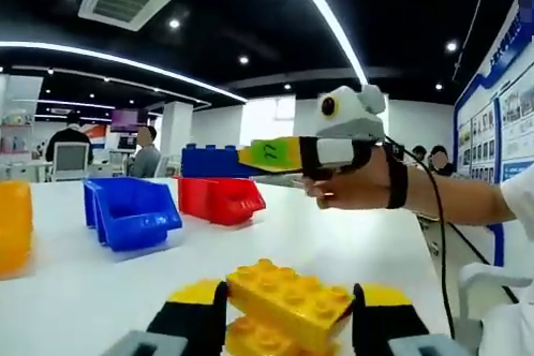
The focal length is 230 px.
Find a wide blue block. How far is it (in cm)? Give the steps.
Pixel: (203, 162)
Edges: (221, 176), (222, 149)
Size in pixels = √((222 - 221)² + (176 - 149)²) = 27 px
True size ≈ 2.0 cm
Depth = focal length · true size / size in pixels = 230 · 2.0 / 27 = 17.0 cm
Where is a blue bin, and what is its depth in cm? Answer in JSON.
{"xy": [148, 216], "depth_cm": 25.1}
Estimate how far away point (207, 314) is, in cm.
7.4
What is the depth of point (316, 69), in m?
4.122
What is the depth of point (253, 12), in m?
2.366
